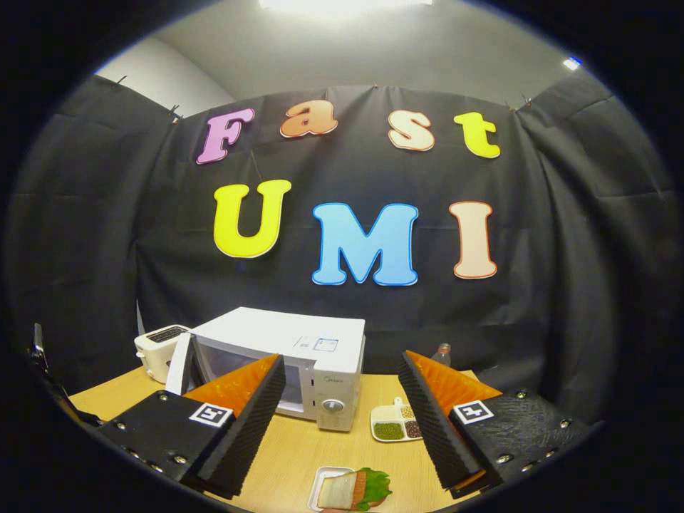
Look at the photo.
Find which of the spot at [509, 257] and the spot at [172, 288] lies farther from the camera. spot at [172, 288]
Tell me the distance between the camera and the spot at [271, 245]. Use centimeters. 72.3
If I drew a straight line from the spot at [209, 200] to the spot at [271, 245], how long would it be? Use centimeters. 34.7
Distance from the spot at [509, 257] to the spot at [323, 355]? Use centimeters. 69.2
The spot at [209, 200] — depth? Use centimeters. 75.1
What's the depth of the spot at [323, 355] in this frame? Use centimeters. 40.2
